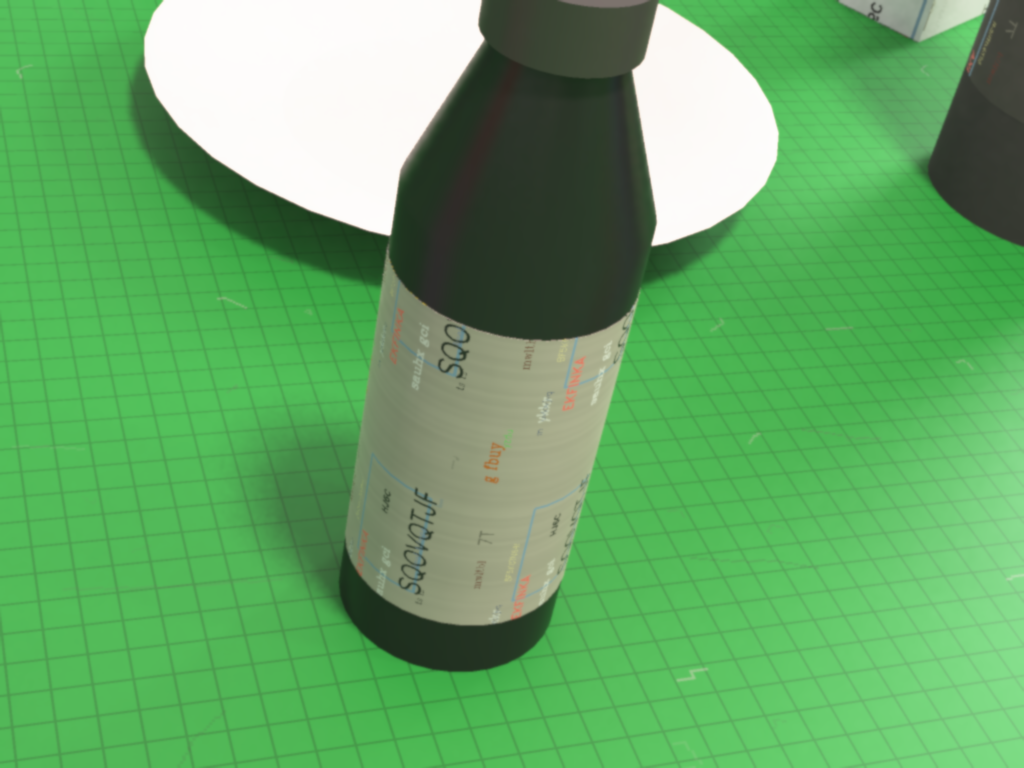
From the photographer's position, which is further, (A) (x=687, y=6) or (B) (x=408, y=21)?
(A) (x=687, y=6)

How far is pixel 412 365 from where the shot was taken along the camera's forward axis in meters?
0.307

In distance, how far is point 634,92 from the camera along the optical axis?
288 millimetres

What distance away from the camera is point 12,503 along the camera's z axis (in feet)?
1.203

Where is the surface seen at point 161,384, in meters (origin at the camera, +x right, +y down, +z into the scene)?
(-0.088, 0.000, 0.407)

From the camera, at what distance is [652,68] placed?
0.563 metres

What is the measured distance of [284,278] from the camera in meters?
0.451

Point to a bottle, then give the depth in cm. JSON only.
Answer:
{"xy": [500, 334], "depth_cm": 29.4}

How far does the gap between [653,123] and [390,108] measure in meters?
0.088

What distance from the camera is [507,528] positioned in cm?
32.5

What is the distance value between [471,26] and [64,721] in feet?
1.076

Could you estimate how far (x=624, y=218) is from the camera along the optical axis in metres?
0.290

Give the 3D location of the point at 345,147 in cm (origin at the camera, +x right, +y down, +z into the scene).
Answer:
(-5.2, -7.3, 50.3)

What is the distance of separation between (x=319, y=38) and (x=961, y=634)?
11.68 inches

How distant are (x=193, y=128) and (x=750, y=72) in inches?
9.05

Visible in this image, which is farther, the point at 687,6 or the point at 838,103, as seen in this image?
the point at 687,6

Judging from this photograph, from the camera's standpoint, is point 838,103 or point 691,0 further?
point 691,0

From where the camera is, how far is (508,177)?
0.921 ft
